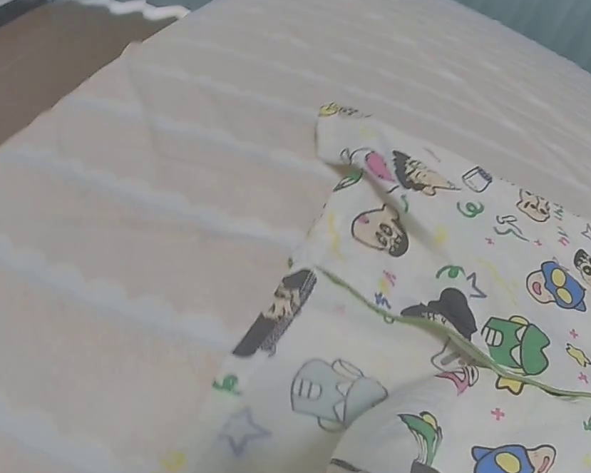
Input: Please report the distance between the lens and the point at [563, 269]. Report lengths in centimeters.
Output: About 24.5 cm.
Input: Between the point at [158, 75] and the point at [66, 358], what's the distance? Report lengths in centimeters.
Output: It's about 28.5 cm.
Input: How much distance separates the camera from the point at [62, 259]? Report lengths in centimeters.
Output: The camera is 21.1 cm from the point at [62, 259].
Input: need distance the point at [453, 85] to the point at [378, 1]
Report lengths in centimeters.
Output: I get 36.5 cm.
